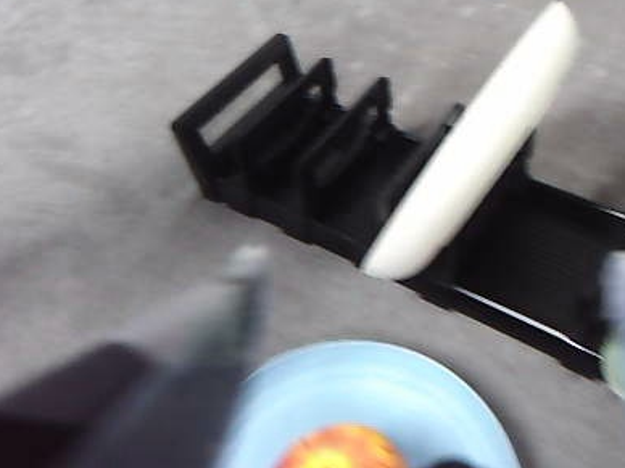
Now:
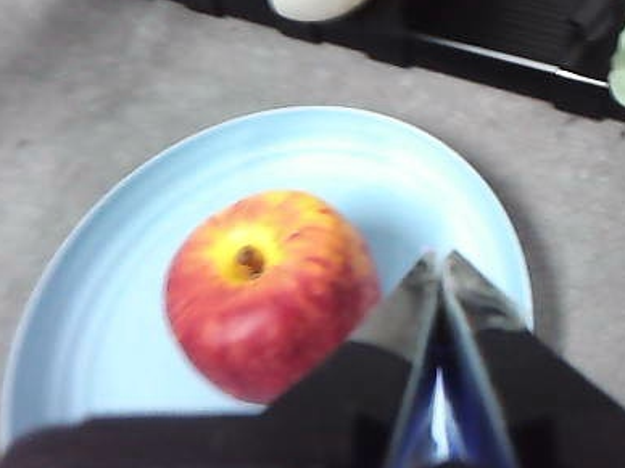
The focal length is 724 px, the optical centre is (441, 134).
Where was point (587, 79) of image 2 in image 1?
[586, 350]
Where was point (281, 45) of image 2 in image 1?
[352, 275]
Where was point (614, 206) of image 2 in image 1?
[599, 458]
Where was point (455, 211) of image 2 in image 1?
[476, 445]
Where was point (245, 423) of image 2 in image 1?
on the gripper
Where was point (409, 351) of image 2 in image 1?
on the gripper
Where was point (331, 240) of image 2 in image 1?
out of view
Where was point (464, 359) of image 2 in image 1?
on the gripper
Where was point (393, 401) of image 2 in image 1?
on the gripper
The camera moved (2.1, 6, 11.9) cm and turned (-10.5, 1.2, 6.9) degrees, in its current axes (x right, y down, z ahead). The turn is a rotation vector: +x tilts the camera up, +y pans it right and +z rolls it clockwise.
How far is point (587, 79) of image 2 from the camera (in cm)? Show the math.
In image 1: (586, 350)
Lens distortion: small
With the camera's turn undone = (586, 350) rotated by (10.5, -1.2, -6.9) degrees = (582, 194)
Parallax in y = 194 - 79 = 115 px
Pixels from centre = 194 - 134 = 60 px
Depth = (focal length · move down - pixels from centre · move ahead) / parallax = (724 · 6 - 60 · 11.9) / 115 = (4344 - 714) / 115 = 3630 / 115 = 31.6 cm
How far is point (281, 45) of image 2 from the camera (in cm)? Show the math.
In image 1: (352, 275)
Lens distortion: small
With the camera's turn undone = (352, 275) rotated by (10.5, -1.2, -6.9) degrees = (348, 151)
Parallax in y = 151 - 45 = 106 px
Pixels from centre = 151 - 134 = 17 px
Depth = (focal length · move down - pixels from centre · move ahead) / parallax = (724 · 6 - 17 · 11.9) / 106 = (4344 - 202.3) / 106 = 4141.7 / 106 = 39.1 cm
